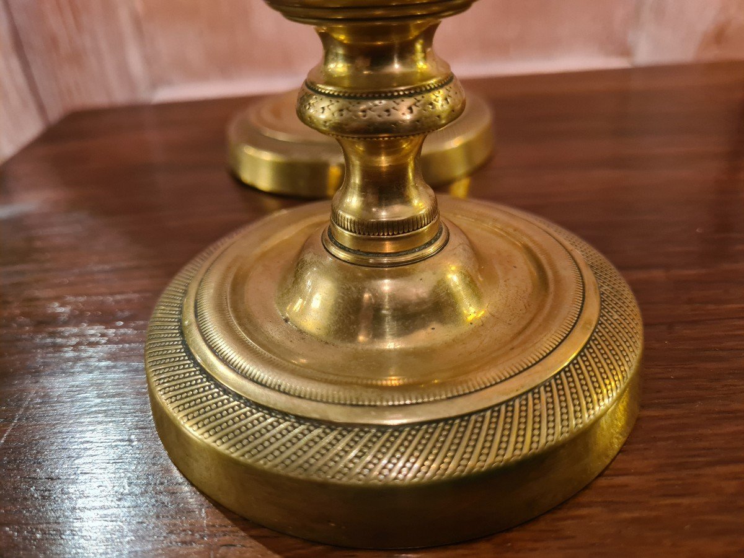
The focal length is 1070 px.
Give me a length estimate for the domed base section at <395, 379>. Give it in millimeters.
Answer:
129
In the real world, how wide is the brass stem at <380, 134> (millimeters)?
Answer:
40
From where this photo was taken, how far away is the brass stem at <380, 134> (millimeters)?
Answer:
276
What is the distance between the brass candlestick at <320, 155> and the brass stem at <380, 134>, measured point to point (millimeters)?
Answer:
182
